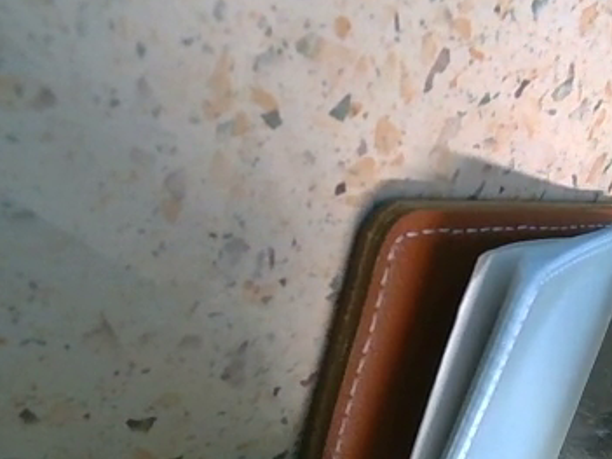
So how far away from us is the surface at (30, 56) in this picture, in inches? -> The depth is 1.9 inches.
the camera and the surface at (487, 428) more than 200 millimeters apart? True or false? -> false
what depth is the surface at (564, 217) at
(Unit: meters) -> Close to 0.103 meters.
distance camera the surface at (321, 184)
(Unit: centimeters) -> The camera is 7.1 centimeters from the surface at (321, 184).
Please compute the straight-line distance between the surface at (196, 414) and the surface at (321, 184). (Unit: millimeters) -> That's roughly 28 millimeters.
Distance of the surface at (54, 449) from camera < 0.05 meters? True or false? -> false
